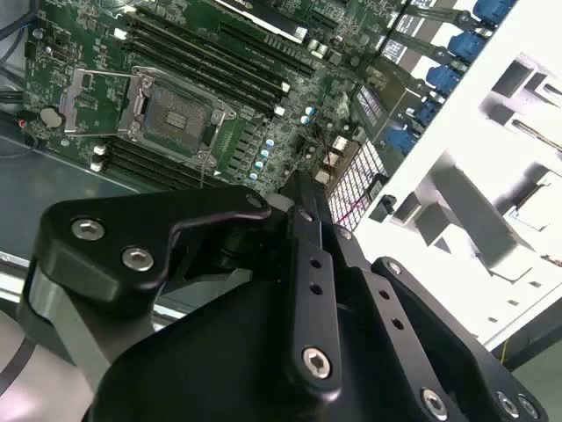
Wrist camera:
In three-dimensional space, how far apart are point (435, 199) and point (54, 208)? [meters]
I'd say 0.393 meters.
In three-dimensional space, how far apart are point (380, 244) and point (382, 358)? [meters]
I'd say 0.375 meters.
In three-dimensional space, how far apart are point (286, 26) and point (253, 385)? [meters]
I'd say 0.232 meters.
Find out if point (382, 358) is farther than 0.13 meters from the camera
No.
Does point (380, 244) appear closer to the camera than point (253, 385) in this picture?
No.
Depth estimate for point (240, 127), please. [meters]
It's about 0.345 meters away.
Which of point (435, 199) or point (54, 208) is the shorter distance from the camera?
Point (54, 208) is nearer the lens.
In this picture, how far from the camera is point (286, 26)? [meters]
0.234 meters, roughly.
